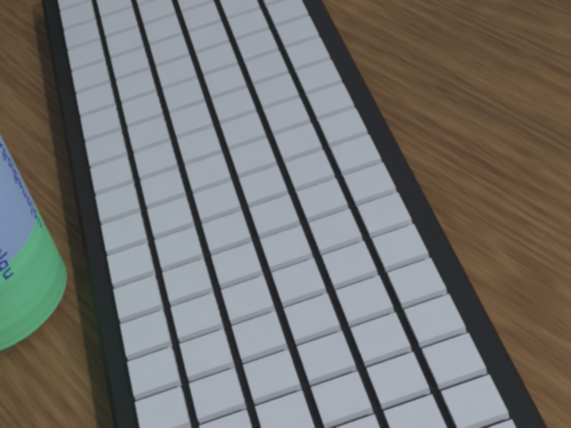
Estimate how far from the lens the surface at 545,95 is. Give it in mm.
505 mm.

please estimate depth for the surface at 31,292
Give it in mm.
456 mm.

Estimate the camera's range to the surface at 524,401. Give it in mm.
378 mm.

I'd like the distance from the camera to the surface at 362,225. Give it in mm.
453 mm.

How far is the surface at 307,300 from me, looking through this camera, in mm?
427 mm.

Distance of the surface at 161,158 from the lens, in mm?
505 mm.

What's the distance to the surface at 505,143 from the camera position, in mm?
489 mm.

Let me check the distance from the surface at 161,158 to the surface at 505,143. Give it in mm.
139 mm.

